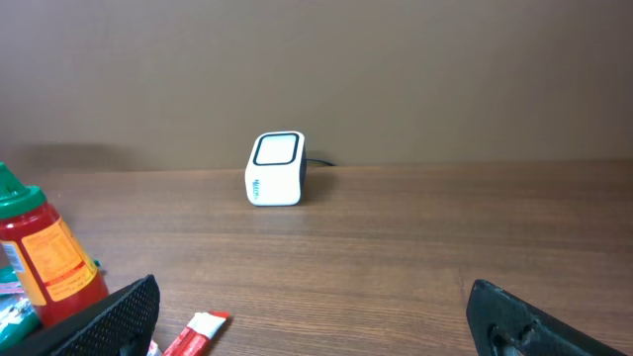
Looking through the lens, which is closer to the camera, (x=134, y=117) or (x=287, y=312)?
(x=287, y=312)

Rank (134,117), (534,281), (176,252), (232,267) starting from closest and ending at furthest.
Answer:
(534,281), (232,267), (176,252), (134,117)

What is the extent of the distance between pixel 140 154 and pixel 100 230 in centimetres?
25.0

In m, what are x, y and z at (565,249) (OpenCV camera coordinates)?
(0.288, 0.084, 0.364)

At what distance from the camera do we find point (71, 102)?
687 millimetres

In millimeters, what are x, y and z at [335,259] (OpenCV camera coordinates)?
(27, 101, 390)

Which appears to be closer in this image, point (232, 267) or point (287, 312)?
point (287, 312)

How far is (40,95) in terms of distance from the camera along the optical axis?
0.694 m

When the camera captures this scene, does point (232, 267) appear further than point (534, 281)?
Yes

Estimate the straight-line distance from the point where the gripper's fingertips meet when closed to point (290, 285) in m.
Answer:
0.280

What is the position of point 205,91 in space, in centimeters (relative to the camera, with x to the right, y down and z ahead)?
(-21.1, -16.6, 62.3)

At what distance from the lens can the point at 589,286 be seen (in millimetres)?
315

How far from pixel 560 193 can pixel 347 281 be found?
0.360m

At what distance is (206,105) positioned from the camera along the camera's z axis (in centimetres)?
63.6

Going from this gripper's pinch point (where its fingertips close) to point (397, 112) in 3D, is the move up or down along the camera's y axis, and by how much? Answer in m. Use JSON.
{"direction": "up", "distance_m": 0.151}

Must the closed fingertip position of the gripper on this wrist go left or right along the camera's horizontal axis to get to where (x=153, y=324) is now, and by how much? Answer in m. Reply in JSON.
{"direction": "left", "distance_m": 0.047}

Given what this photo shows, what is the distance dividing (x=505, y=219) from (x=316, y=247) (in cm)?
25.8

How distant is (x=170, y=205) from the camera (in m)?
0.568

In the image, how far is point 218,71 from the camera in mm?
602

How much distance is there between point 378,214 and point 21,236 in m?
0.402

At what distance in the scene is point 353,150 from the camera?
62.5 cm

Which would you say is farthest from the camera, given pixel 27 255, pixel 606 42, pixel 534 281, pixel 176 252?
pixel 606 42

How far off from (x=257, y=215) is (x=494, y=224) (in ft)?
1.103

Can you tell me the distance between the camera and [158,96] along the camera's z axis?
64.5 cm

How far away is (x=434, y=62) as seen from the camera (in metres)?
0.530

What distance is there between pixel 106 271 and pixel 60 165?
51.8 centimetres

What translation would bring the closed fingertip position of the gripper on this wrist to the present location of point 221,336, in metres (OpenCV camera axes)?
(-0.088, 0.119, 0.211)
